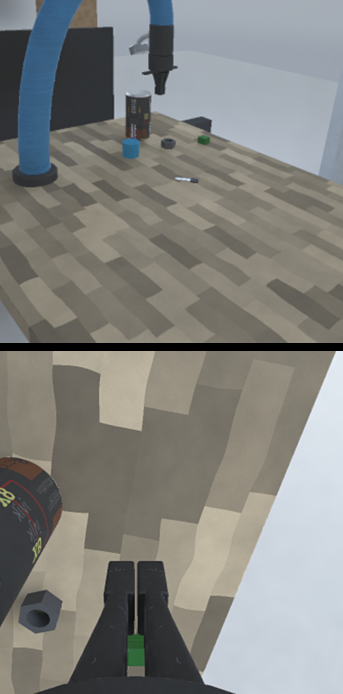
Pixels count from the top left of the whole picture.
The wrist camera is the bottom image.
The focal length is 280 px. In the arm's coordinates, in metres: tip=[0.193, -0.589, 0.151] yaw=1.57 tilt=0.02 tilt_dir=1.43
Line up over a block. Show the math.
Block: pixel (136, 650)
Spot straight below the gripper: (133, 498)
Error right in the image ≈ 0.001 m
Error up in the image ≈ -0.142 m
Image right, in the arm's axes = (cos(yaw), sin(yaw)) = (cos(1.57), sin(1.57)) = (0.001, 1.000)
Image up, in the arm's axes = (-sin(yaw), cos(yaw)) = (-1.000, 0.001)
Move = error right * image right + error up * image up = 0.001 * (0.001, 1.000) + (-0.142) * (-1.000, 0.001) = (0.142, 0.001) m
Target = tip + move = (0.193, -0.589) + (0.142, 0.001) = (0.335, -0.588) m
Distance to move = sqrt(0.142^2 + 0.001^2) = 0.142 m
Lined up to begin with (within 0.02 m)? 0.142 >= 0.02, so no
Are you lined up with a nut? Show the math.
Nut: pixel (37, 617)
Spot straight below the gripper: (133, 498)
Error right in the image ≈ -0.088 m
Error up in the image ≈ -0.112 m
Image right, in the arm's axes = (cos(yaw), sin(yaw)) = (cos(1.57), sin(1.57)) = (0.001, 1.000)
Image up, in the arm's axes = (-sin(yaw), cos(yaw)) = (-1.000, 0.001)
Move = error right * image right + error up * image up = -0.088 * (0.001, 1.000) + (-0.112) * (-1.000, 0.001) = (0.112, -0.088) m
Target = tip + move = (0.193, -0.589) + (0.112, -0.088) = (0.305, -0.677) m
Distance to move = sqrt(0.112^2 + (-0.088)^2) = 0.142 m
Lined up (within 0.02 m)? 0.142 >= 0.02, so no
